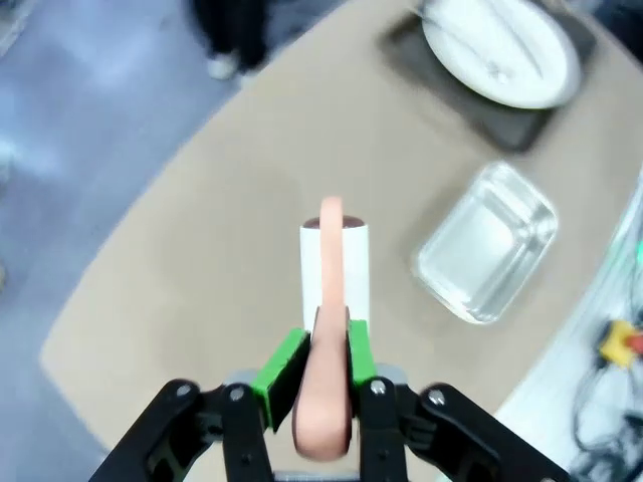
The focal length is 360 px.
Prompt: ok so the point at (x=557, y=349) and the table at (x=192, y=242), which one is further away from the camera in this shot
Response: The point at (x=557, y=349) is the farther one.

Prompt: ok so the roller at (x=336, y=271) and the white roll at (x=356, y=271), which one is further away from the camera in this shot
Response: The white roll is the farther one.

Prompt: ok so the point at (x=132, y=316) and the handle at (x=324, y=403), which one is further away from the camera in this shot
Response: The point at (x=132, y=316) is the farther one.

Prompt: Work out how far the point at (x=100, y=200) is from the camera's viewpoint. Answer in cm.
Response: About 139.5 cm from the camera.

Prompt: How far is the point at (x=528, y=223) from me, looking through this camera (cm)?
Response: It's about 45.4 cm away.

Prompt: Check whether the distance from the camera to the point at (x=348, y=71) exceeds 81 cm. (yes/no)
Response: No.

